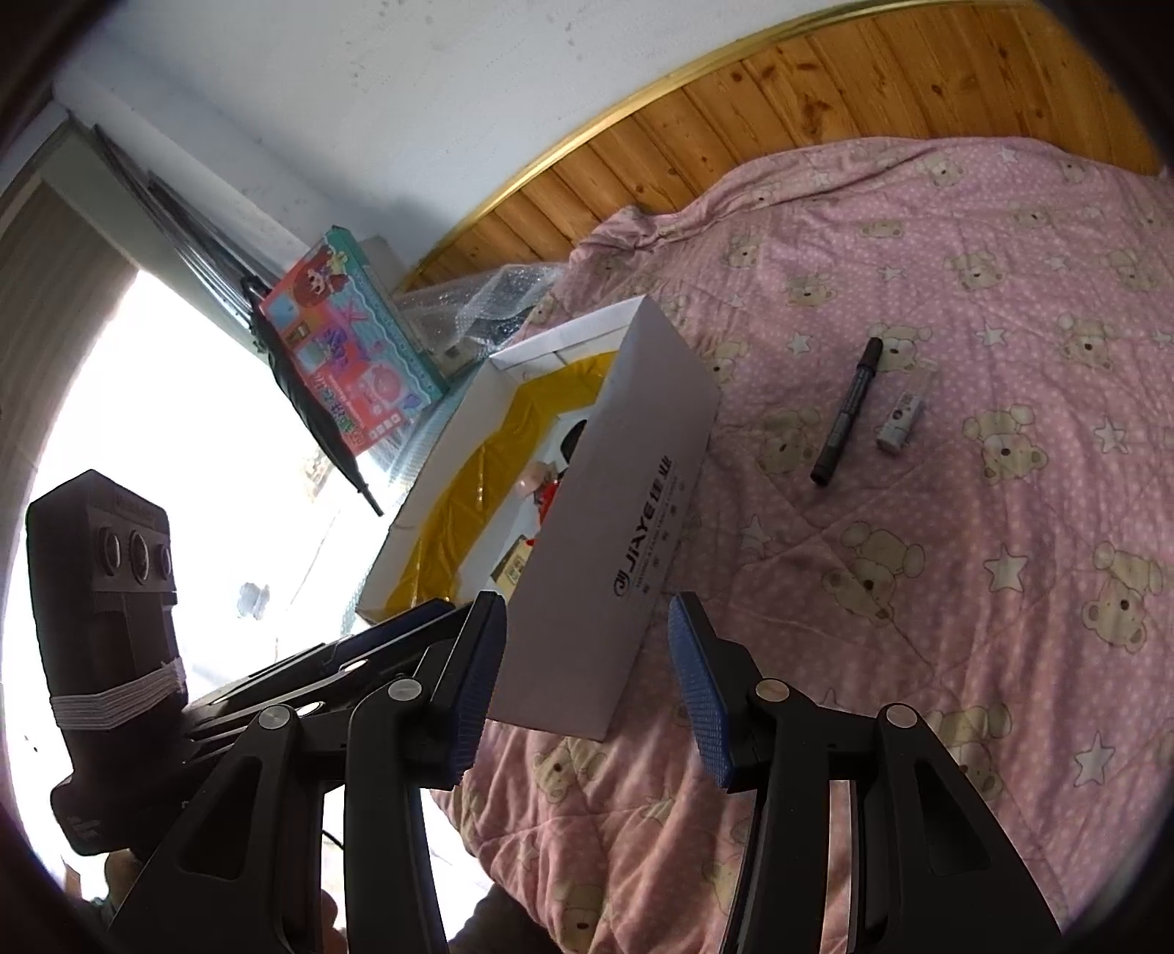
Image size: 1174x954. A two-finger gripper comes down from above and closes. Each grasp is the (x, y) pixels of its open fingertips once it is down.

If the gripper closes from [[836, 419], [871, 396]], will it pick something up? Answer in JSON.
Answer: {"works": false, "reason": "slips"}

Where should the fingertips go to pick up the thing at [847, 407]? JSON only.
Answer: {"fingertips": [[835, 404], [874, 411]]}

